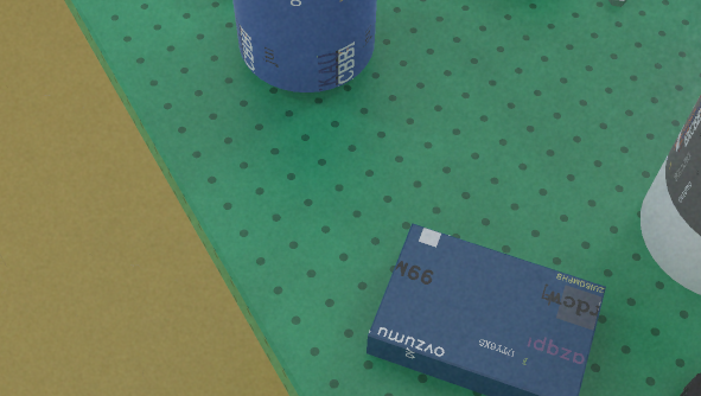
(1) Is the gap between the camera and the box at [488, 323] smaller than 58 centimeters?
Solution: yes
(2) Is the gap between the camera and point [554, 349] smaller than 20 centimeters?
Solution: no
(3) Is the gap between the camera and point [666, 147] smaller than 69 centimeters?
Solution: yes
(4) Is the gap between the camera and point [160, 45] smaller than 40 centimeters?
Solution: no
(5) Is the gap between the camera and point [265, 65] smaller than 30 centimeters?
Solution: no
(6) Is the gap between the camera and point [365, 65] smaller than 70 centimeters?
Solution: yes
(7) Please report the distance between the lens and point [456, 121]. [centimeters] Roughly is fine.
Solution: 47
